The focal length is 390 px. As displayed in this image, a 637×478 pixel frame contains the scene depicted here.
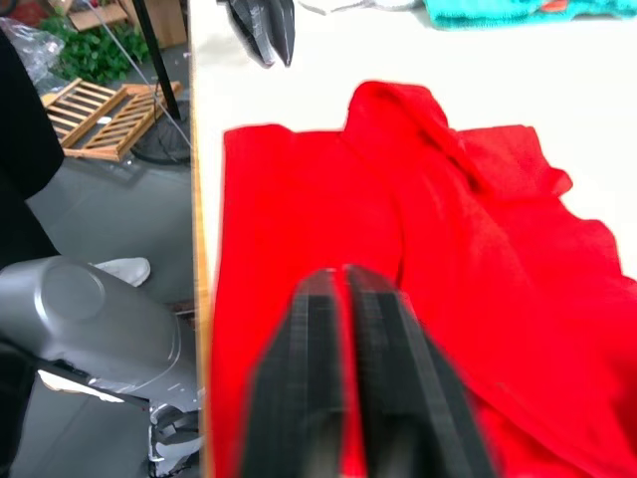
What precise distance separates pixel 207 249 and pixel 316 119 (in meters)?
0.151

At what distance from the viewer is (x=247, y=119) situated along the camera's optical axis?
29.2 centimetres

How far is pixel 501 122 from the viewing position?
0.944ft

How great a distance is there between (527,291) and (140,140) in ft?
4.957

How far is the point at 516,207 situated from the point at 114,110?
5.549 feet

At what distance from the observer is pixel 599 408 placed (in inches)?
5.61

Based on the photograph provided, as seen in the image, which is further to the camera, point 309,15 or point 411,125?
point 309,15

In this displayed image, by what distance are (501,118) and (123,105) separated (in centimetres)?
163.0

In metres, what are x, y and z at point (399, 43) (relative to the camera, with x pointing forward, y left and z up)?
(0.379, -0.079, 0.189)

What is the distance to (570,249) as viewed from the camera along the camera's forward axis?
0.196m

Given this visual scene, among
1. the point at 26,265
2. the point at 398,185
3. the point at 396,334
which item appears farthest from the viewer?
the point at 26,265

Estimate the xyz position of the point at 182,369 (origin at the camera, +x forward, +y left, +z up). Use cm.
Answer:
(43.7, 15.4, -15.1)

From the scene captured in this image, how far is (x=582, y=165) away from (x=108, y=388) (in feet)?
1.531

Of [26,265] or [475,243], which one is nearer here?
[475,243]

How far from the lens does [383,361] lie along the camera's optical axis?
6.3 cm

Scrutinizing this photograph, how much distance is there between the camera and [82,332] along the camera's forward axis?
0.331 m

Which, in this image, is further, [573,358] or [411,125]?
[411,125]

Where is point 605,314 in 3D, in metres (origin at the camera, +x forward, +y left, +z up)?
(0.167, -0.125, -0.034)

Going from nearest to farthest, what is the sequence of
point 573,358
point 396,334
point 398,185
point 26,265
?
point 396,334 → point 573,358 → point 398,185 → point 26,265

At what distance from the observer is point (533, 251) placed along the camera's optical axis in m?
0.192

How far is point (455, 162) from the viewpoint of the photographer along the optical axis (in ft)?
0.752

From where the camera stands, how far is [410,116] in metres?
0.243

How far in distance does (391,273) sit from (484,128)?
5.96 inches
